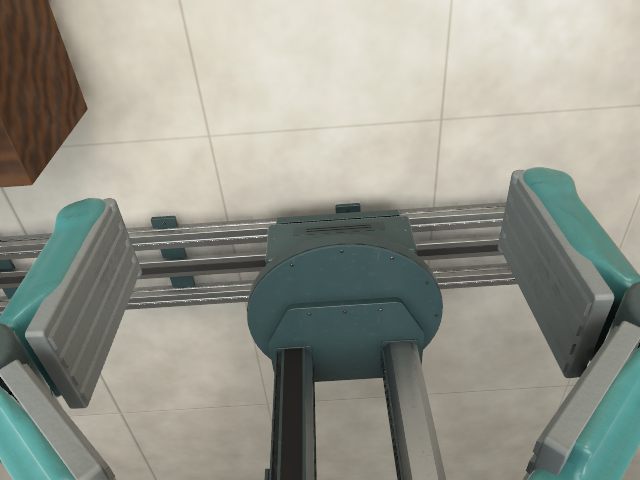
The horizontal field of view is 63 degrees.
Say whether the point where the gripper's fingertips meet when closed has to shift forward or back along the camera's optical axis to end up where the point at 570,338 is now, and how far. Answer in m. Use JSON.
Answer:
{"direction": "back", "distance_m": 0.033}

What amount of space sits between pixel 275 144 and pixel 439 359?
0.894 meters

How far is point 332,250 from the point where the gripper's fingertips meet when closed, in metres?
0.906

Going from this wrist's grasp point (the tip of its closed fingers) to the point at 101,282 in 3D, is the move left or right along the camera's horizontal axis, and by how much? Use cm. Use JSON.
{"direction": "left", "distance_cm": 4.8}

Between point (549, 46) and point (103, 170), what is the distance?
980mm

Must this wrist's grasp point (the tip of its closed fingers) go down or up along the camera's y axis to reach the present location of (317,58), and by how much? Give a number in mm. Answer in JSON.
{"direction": "up", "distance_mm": 355}

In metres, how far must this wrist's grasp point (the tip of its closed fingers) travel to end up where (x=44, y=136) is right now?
0.892

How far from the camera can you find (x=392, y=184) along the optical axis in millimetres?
1233

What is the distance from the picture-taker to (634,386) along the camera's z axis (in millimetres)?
83

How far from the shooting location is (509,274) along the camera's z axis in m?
1.370

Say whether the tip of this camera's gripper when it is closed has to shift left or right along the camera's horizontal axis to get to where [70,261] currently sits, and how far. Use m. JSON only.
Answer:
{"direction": "left", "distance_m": 0.051}

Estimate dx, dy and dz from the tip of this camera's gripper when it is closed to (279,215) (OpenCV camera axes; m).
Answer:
(-0.097, -0.055, 1.144)

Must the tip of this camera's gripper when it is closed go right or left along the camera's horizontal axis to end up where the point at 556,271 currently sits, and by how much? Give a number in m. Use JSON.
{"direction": "right", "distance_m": 0.050}

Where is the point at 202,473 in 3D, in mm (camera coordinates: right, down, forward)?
(-457, 908, 2048)

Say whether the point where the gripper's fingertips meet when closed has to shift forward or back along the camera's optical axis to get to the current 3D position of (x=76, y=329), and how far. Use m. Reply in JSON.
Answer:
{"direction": "back", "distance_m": 0.030}

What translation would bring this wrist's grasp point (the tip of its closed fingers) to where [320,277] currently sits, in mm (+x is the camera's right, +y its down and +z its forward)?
(2, 82, 950)

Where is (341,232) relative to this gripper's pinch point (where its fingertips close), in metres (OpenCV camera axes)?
(0.048, -0.012, 1.021)

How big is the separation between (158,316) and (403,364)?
730 mm

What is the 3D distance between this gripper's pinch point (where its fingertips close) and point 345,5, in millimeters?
951

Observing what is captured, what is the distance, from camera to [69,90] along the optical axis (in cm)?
98.0
